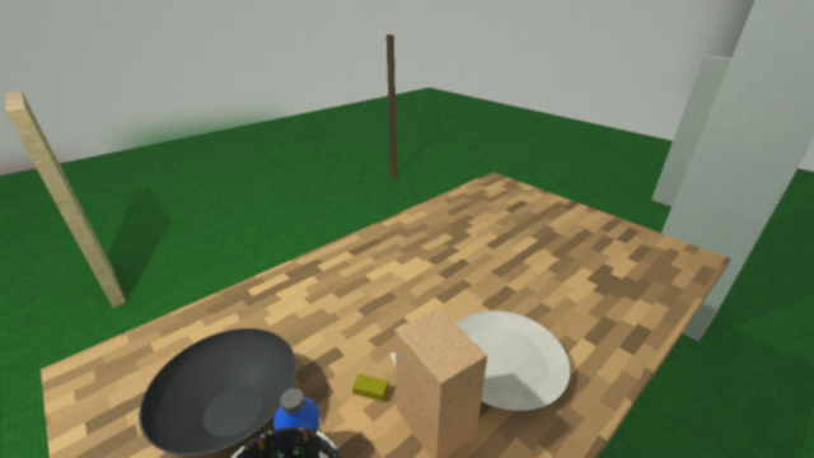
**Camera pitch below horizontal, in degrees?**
32

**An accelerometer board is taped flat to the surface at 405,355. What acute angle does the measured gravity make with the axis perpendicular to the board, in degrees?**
90

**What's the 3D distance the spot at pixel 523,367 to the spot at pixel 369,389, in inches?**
11.5

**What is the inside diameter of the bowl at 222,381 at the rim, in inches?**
9.0

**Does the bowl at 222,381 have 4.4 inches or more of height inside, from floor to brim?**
Nope.

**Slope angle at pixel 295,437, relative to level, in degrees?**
89

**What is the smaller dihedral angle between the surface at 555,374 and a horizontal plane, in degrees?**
23

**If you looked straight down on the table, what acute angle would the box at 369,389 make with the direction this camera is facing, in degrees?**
73

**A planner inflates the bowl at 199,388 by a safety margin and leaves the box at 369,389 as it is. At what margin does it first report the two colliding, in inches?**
4.0

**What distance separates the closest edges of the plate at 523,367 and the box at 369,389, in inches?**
4.3

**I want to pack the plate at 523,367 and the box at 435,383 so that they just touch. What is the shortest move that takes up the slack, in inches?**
1.1

